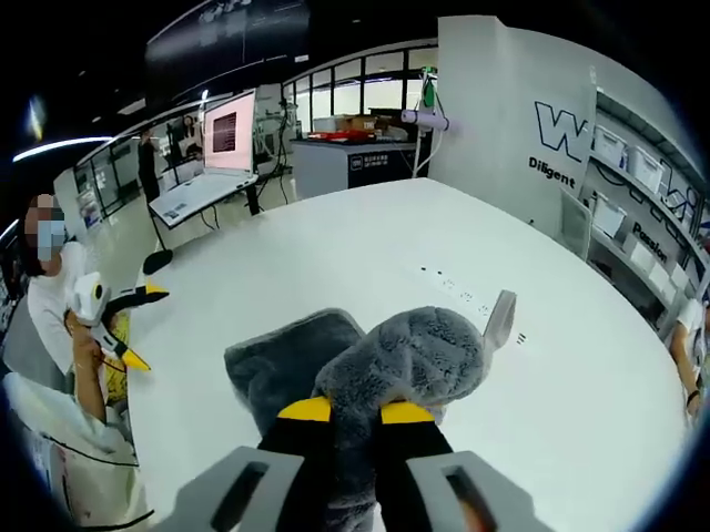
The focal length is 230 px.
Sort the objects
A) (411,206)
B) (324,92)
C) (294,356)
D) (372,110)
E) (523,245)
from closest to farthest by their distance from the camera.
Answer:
(294,356)
(523,245)
(411,206)
(372,110)
(324,92)

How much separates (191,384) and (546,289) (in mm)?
683

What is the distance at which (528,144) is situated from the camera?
58.18 inches

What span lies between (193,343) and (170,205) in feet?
1.251

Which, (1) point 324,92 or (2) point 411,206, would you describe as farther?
(1) point 324,92

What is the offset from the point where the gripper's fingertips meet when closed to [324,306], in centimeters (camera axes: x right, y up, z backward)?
(-6.0, 2.2, -23.0)

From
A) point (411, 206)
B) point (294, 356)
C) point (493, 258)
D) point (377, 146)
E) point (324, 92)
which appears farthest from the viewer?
point (324, 92)

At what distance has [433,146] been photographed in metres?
2.189

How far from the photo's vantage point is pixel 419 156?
2.199m

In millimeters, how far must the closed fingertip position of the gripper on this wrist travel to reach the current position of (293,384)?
133

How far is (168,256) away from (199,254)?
107mm

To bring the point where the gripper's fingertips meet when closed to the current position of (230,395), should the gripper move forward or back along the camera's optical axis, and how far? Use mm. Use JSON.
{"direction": "forward", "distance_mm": 110}

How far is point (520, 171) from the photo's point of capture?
1.693 meters

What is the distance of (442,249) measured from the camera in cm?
48.8

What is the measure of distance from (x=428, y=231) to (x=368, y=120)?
2.057 m

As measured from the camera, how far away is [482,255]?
1.576ft

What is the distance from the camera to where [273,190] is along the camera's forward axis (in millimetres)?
3261

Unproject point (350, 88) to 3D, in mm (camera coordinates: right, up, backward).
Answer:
(-109, 3708, -3203)

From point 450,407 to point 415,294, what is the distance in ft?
0.645

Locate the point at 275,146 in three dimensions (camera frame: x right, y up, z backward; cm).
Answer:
(-149.8, 259.2, -361.1)

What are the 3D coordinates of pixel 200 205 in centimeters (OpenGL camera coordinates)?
(-33.8, 17.3, -40.2)

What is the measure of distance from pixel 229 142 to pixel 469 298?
2.433 ft

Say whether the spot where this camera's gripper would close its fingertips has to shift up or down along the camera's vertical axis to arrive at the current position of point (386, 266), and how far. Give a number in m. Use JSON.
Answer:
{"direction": "up", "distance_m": 0.090}

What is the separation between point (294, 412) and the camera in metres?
0.086

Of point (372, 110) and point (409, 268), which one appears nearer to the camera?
point (409, 268)

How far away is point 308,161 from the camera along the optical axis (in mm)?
2362

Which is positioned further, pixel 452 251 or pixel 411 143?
pixel 411 143
